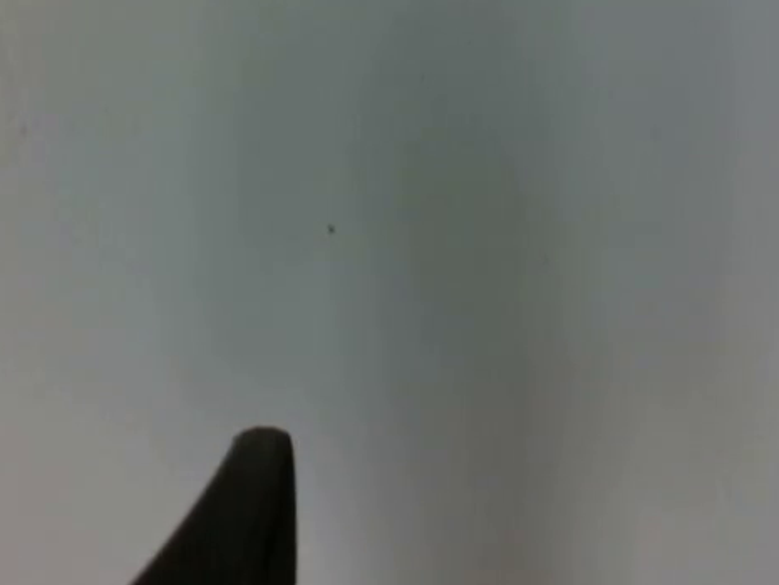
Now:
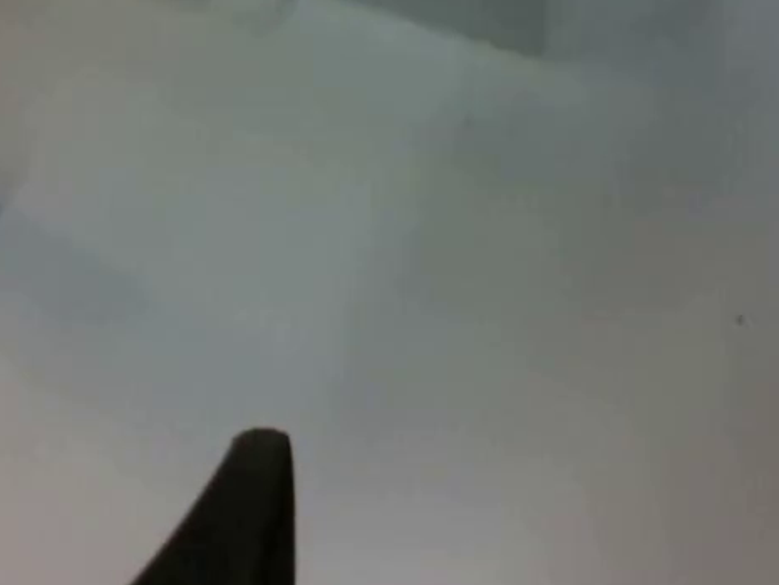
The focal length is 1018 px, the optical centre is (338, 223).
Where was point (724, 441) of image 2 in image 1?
[358, 350]
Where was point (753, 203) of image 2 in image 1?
[312, 121]
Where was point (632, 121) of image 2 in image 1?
[179, 82]
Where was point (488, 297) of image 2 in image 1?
[101, 301]
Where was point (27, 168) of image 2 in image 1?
out of view
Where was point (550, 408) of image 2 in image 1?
[194, 383]
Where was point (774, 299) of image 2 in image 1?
[359, 203]
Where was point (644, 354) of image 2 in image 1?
[262, 299]
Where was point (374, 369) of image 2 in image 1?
[14, 415]
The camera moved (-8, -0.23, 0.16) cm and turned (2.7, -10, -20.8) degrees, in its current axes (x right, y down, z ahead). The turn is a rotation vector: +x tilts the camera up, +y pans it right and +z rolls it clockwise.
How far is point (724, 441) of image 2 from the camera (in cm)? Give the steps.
Match in image 1: (358, 350)
Lens distortion: small
Corrected for the turn = (358, 350) rotated by (-2.7, 10, 20.8) degrees = (478, 432)
Shift in x = 478 - 724 = -246 px
Pixels from centre = 478 - 338 = 140 px
Depth = (focal length × move right - pixels from centre × move ahead) / shift = (1018 × (-8) - 140 × 0.16) / (-246) = (-8144 - 22.4) / (-246) = -8166.4 / (-246) = 33.2 cm
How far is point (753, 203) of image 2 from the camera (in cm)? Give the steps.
Match in image 1: (312, 121)
Lens distortion: small
Corrected for the turn = (312, 121) rotated by (-2.7, 10, 20.8) degrees = (517, 197)
Shift in x = 517 - 753 = -236 px
Pixels from centre = 517 - 338 = 179 px
Depth = (focal length × move right - pixels from centre × move ahead) / shift = (1018 × (-8) - 179 × 0.16) / (-236) = (-8144 - 28.64) / (-236) = -8172.64 / (-236) = 34.6 cm
